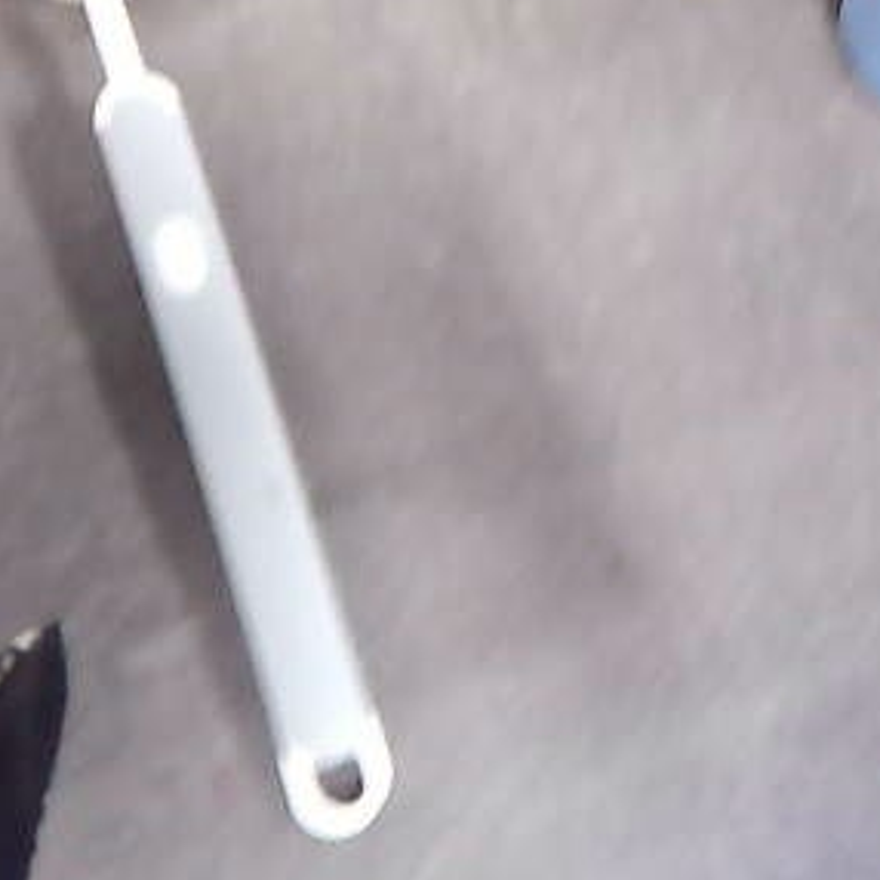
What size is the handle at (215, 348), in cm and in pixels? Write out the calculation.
Actual span: about 16.7 cm
Endpoints: (138, 77), (353, 832)
Span in the image = sqrt((353 - 138)^2 + (832 - 77)^2) = 785 px
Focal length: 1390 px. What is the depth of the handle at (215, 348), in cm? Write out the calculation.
Depth = focal length * actual span / span in the image = 1390 * 16.7 / 785 = 29.6 cm
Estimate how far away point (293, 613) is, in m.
0.283
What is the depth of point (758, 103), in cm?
36.4
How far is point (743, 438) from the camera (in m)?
0.327
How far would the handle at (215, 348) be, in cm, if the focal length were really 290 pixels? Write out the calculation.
Depth = focal length * actual span / span in the image = 290 * 16.7 / 785 = 6.2 cm
